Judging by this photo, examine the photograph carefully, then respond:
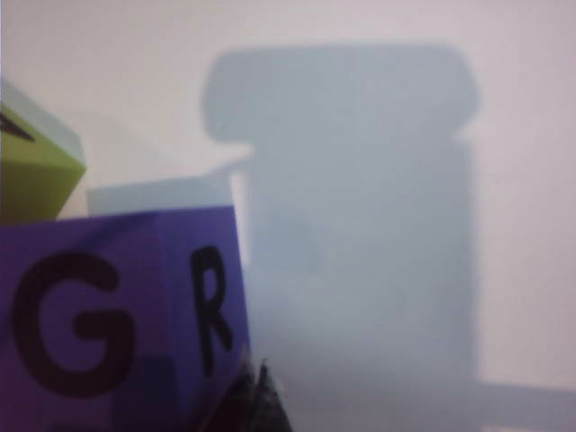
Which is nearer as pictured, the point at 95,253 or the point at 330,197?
the point at 95,253

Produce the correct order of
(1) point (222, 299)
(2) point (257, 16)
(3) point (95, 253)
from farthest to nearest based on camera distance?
(2) point (257, 16) → (1) point (222, 299) → (3) point (95, 253)

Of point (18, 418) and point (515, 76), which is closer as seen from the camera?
point (18, 418)

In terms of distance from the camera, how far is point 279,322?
0.131 m

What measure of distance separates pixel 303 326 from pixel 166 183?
65 millimetres

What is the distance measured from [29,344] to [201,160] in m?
0.071

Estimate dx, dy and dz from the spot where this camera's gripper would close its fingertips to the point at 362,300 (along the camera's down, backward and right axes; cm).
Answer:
(-1.1, -3.1, 3.0)

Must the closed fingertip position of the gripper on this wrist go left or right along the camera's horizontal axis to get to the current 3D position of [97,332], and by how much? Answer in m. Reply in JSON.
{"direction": "left", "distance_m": 0.030}

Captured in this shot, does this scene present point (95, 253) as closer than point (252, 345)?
Yes

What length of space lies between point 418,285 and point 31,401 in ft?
0.335

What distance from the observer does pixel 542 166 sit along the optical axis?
0.118m

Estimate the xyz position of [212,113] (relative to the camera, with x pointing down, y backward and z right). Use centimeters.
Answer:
(-3.3, -13.3, -2.6)

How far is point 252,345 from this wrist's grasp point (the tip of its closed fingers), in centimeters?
3.8

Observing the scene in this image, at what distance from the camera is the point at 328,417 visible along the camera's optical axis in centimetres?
13.0

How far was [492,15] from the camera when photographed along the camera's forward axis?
11.9 cm

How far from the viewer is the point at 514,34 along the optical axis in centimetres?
11.8

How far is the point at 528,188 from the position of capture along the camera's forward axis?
11.9 cm

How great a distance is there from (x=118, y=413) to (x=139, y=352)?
0.52 inches

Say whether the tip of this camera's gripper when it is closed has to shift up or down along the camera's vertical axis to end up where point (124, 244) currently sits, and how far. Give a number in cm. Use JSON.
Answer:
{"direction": "up", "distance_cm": 3.1}

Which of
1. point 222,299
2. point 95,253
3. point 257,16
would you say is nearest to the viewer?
point 95,253

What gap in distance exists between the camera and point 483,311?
122mm

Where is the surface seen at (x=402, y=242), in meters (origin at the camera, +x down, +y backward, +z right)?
(0.008, -0.125, 0.033)

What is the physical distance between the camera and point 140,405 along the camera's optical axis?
82 millimetres

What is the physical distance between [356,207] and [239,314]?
0.158 feet

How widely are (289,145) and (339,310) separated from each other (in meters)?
0.054

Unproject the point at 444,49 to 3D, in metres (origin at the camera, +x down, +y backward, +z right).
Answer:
(-0.049, -0.121, 0.045)

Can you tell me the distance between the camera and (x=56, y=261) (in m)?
0.084
